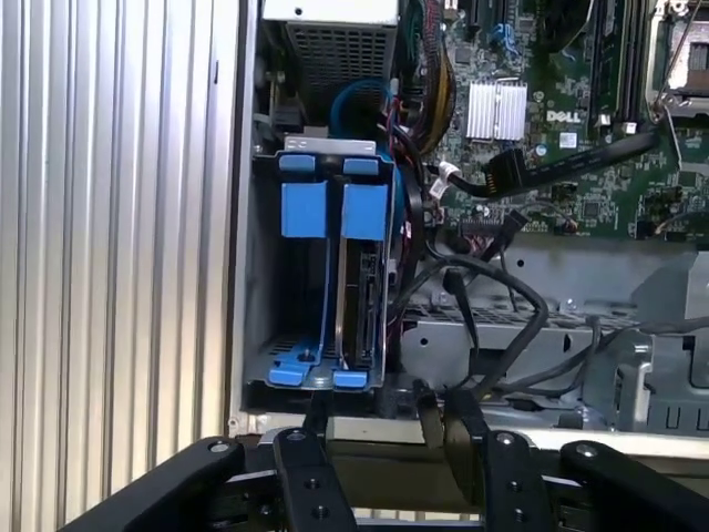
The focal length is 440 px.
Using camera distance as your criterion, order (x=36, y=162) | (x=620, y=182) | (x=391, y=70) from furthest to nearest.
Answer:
(x=36, y=162)
(x=620, y=182)
(x=391, y=70)

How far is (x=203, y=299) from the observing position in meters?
0.375

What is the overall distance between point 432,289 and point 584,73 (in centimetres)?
20.5

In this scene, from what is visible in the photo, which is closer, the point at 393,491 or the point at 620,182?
the point at 393,491

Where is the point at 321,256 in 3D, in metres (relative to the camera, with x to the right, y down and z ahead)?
(-0.027, -0.012, 0.357)

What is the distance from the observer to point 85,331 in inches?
14.79

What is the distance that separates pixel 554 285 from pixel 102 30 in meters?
0.434

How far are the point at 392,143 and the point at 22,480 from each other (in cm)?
42.8

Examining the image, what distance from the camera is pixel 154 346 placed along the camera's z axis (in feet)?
1.236

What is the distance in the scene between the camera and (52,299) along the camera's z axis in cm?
37.5

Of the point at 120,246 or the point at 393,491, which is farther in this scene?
the point at 120,246

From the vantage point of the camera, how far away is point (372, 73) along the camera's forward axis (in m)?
0.251

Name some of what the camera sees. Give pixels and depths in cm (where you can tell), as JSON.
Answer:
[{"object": "loose black cable connector", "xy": [501, 176]}, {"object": "disk", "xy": [362, 290], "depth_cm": 21.9}]

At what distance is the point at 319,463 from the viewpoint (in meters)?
0.097

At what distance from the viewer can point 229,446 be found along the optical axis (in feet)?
0.341

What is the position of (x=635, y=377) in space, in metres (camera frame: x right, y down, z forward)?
(0.137, 0.052, 0.213)

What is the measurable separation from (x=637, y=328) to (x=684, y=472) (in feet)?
0.232

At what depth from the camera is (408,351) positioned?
0.273 meters
